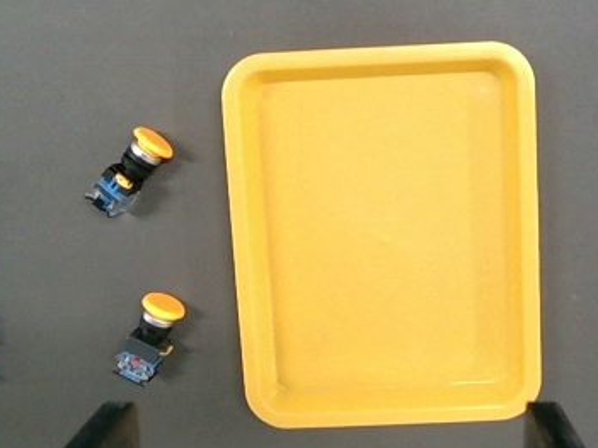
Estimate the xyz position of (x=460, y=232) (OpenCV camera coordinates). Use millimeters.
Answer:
(147, 8, 587)

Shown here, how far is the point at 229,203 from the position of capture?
0.612m

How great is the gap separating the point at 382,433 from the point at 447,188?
24.2cm

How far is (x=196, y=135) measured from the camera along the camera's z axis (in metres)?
0.604

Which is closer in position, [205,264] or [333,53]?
[333,53]

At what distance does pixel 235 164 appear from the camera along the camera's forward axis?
1.890ft

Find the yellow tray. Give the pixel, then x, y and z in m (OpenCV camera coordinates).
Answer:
[385, 234], at (0.079, 0.009, 0.596)

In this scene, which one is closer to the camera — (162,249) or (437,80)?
(437,80)

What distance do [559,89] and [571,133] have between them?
1.60 inches

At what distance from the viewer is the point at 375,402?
0.607 m

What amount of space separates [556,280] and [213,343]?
1.060 feet

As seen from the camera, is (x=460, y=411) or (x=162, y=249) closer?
(x=460, y=411)

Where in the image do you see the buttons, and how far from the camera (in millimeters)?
(132, 171), 587 millimeters

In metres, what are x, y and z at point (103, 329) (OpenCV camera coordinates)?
(-0.184, 0.099, 0.647)

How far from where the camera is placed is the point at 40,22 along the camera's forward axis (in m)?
0.605

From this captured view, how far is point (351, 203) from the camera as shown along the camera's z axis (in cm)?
59.5

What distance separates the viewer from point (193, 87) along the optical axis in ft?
1.959

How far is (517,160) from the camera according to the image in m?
0.555

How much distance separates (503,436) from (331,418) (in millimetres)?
166
